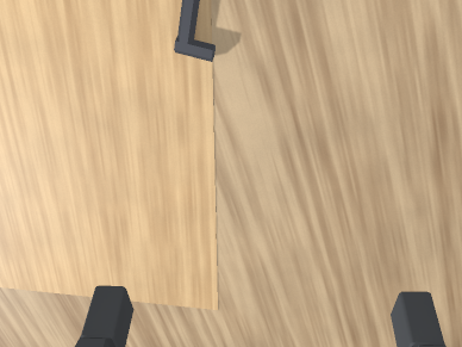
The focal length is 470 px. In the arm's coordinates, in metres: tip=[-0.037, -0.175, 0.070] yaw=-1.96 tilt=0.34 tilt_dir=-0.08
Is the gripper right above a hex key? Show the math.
Hex key: pixel (192, 8)
Where the gripper would land: (291, 137)
Error right in the picture ≈ -0.054 m
Error up in the picture ≈ 0.068 m
Picture right, in the arm's axes = (cos(yaw), sin(yaw)) = (cos(-1.96), sin(-1.96)) = (-0.379, -0.925)
Picture up, in the arm's axes = (-sin(yaw), cos(yaw)) = (0.925, -0.379)
Move = error right × picture right + error up × picture up = -0.054 × (-0.379, -0.925) + 0.068 × (0.925, -0.379) = (0.083, 0.024) m
Goal = tip + move = (-0.037, -0.175) + (0.083, 0.024) = (0.046, -0.151) m
Distance to move = √(0.083² + 0.024²) = 0.086 m
Lined up (within 0.02 m)? 0.086 ≥ 0.02, so no
